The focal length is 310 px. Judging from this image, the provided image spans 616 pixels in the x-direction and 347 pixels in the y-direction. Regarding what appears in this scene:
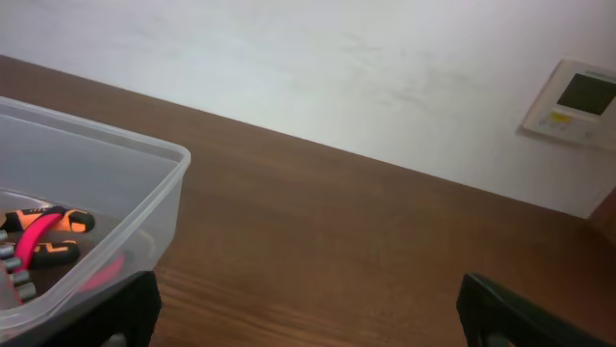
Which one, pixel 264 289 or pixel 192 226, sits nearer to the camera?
pixel 264 289

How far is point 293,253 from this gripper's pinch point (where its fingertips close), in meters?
0.261

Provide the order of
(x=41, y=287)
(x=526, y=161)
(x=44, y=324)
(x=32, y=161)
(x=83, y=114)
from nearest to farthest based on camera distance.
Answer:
(x=44, y=324) → (x=41, y=287) → (x=32, y=161) → (x=83, y=114) → (x=526, y=161)

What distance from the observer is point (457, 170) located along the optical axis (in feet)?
2.035

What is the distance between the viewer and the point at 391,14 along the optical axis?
514mm

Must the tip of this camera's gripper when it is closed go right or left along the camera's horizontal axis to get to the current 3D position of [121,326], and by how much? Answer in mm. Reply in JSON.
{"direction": "left", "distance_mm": 46}

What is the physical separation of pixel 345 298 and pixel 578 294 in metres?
0.344

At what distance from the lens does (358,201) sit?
0.474 metres

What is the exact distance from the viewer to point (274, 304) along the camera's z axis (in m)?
0.286

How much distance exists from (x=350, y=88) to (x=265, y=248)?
1.170ft

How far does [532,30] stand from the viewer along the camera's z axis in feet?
1.624

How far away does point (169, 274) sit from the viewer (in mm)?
286

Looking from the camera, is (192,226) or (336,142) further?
(336,142)

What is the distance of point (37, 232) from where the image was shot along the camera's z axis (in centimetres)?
24.0

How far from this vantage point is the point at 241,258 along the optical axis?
32.2 centimetres

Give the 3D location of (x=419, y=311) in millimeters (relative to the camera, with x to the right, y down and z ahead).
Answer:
(118, 144, 321)

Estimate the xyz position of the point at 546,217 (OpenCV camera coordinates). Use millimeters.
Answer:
(468, 87, 600)

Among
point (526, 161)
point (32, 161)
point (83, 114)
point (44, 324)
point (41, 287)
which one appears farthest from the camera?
point (526, 161)

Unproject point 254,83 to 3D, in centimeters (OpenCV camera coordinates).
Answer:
(-9.7, -17.0, 59.5)

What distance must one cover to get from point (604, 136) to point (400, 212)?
413 mm

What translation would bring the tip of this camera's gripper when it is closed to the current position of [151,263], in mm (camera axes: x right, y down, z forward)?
(-139, 48, 187)

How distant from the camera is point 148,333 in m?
0.090

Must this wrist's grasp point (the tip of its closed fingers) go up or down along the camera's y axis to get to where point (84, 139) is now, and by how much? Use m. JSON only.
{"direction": "up", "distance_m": 0.065}

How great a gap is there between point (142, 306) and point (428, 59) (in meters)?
0.569

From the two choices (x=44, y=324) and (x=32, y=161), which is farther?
(x=32, y=161)

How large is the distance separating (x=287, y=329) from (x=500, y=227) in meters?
0.422

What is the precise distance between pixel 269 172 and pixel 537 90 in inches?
18.85
